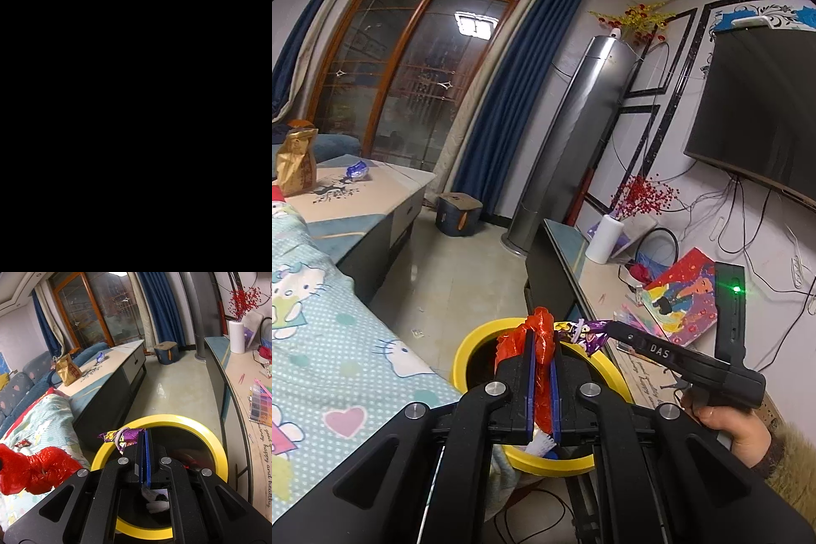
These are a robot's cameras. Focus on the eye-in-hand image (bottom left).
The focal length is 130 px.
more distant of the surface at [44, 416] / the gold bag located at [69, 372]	The gold bag located at [69, 372]
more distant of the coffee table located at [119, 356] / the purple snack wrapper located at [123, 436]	The coffee table
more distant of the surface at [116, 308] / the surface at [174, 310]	The surface at [116, 308]
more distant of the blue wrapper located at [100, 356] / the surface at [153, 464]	The blue wrapper located at [100, 356]
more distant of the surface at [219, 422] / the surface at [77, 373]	The surface at [77, 373]
